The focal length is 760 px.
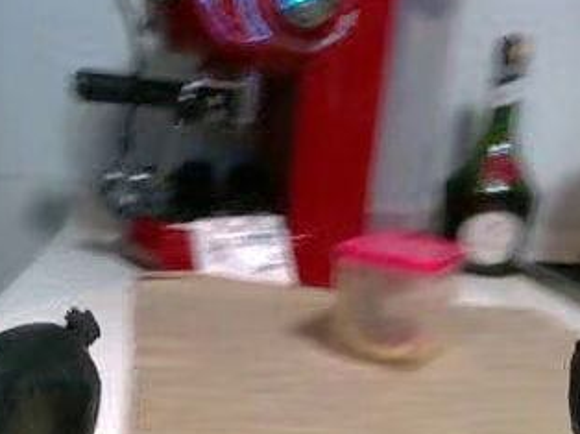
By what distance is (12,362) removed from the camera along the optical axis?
0.259 feet

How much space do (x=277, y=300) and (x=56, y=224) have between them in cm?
34.7

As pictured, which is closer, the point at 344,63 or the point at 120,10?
the point at 344,63

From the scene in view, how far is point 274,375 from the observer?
38.7 cm

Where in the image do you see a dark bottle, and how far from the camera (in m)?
[492,187], 0.740 m

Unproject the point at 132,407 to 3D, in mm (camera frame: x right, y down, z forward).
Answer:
(-70, 85, 326)

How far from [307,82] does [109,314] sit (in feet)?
0.79

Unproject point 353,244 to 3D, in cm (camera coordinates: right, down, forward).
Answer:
(3.7, 1.7, 44.4)

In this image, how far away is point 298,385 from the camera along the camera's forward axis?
379 millimetres

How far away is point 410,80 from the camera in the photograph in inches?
23.90

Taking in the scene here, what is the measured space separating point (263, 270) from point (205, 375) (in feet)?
0.69

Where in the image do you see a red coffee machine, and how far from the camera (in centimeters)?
(305, 78), 58.9 centimeters

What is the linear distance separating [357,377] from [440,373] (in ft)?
0.18

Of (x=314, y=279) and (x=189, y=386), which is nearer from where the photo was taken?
(x=189, y=386)

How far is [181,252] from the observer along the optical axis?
582mm

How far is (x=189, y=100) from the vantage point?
0.60m

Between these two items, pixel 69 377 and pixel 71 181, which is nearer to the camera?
pixel 69 377

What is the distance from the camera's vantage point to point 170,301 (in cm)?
49.5

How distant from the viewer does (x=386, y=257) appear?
1.365 feet

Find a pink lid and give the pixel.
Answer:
[399,252]
